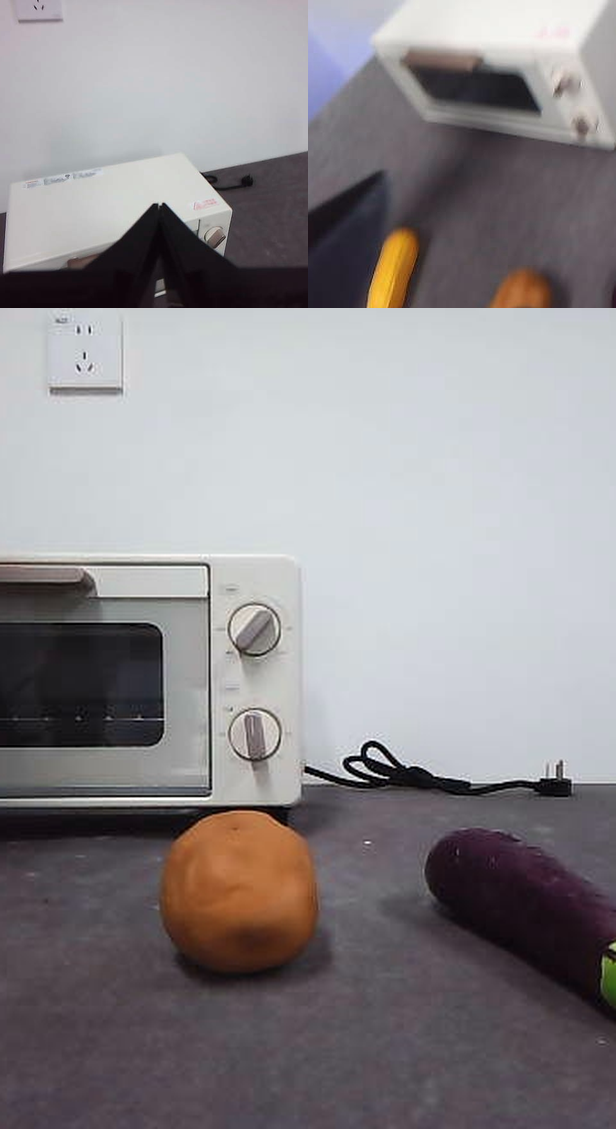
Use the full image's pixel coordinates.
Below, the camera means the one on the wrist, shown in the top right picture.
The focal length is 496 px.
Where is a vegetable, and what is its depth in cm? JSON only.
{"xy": [392, 278], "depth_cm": 62.1}
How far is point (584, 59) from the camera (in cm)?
55.6
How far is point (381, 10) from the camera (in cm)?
131.8
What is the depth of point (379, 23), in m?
1.374
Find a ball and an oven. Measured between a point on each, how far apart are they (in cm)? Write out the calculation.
Ball: pixel (519, 296), depth ≈ 52.1 cm
Oven: pixel (526, 43), depth ≈ 58.0 cm
Gap across the image ≈ 27.0 cm
Depth gap = 58.0 − 52.1 = 5.9 cm
Straight-line distance = √(gap across the image² + depth gap²) = √(27.0² + 5.9²) = 27.6 cm
